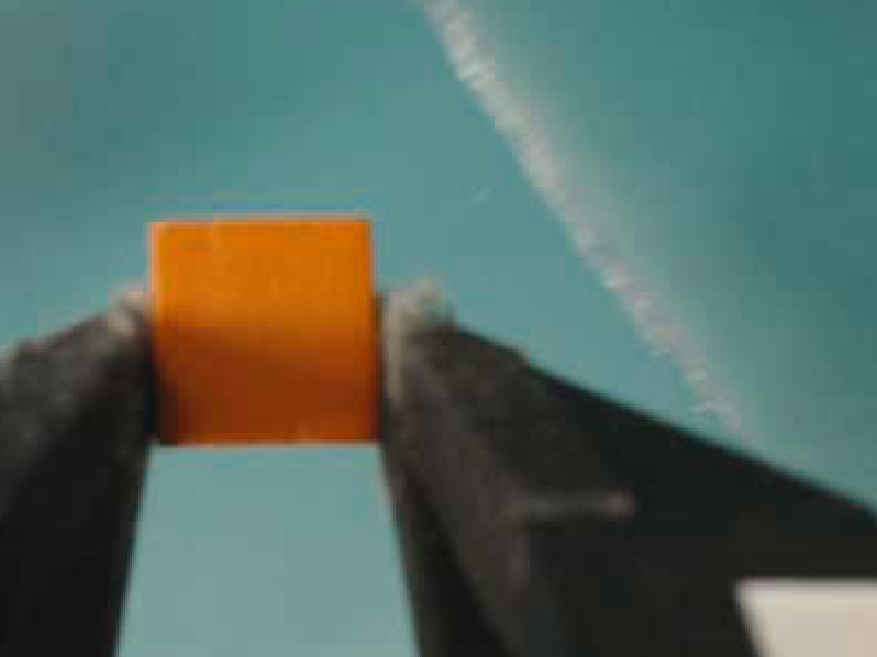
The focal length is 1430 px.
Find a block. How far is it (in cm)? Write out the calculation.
Location: (262, 326)
Edges: (263, 218), (263, 444)
Apparent size = 444 - 218 = 226 px
True size ~ 2.4 cm
Depth = focal length * true size / apparent size = 1430 * 2.4 / 226 = 15.2 cm
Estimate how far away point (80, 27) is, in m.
0.331
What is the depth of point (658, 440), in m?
0.105
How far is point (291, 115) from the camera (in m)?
0.329
